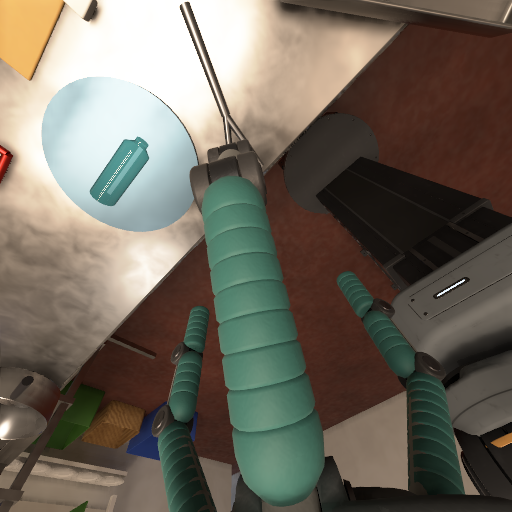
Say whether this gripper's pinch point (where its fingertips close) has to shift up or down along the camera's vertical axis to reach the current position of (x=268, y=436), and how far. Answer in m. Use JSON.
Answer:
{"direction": "down", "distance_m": 0.024}

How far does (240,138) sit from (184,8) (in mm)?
176

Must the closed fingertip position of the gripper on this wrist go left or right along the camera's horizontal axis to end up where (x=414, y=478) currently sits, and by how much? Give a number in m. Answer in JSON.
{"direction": "right", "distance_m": 0.049}

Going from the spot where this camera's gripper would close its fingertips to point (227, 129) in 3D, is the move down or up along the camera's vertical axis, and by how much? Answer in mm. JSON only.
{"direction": "up", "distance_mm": 223}

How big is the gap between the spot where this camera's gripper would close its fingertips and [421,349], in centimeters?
24.7

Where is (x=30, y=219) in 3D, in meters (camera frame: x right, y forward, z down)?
(-0.456, 0.471, -0.074)

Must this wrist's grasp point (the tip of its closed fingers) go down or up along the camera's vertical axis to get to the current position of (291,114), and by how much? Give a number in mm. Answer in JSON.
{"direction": "up", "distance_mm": 253}

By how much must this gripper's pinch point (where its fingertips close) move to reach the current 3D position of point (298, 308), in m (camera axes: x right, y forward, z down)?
(0.337, 1.692, 0.419)

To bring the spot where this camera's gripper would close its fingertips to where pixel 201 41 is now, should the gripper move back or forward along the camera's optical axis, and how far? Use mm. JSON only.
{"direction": "forward", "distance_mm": 164}

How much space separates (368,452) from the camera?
8.628 feet

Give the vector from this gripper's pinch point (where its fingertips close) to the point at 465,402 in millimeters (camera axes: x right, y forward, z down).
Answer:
(198, 49, 138)

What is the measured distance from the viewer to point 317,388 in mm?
2530

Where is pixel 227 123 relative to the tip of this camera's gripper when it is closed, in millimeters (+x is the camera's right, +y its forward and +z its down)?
(-54, 223, -230)

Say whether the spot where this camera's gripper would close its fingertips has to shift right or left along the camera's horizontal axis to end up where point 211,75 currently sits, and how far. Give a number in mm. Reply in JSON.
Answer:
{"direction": "left", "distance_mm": 74}

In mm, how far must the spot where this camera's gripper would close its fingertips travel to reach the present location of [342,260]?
1598

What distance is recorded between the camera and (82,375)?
1309 mm

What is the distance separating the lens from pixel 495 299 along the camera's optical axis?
24.6 centimetres

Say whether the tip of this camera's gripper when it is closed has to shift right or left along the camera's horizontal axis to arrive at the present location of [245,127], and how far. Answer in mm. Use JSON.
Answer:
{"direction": "left", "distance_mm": 23}
